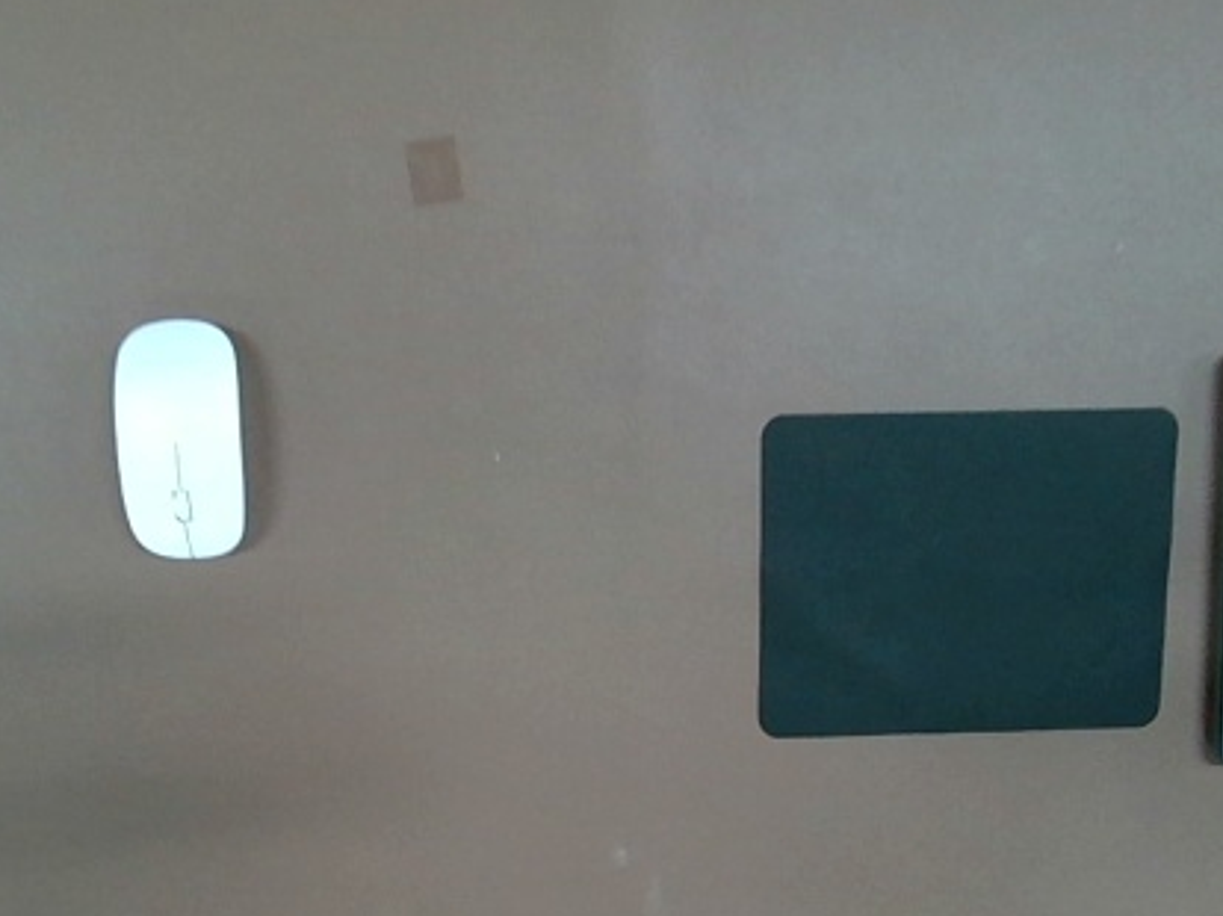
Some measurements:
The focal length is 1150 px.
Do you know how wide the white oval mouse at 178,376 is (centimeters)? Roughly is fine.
~6 centimeters
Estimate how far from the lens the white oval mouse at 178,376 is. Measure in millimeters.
~536 millimeters
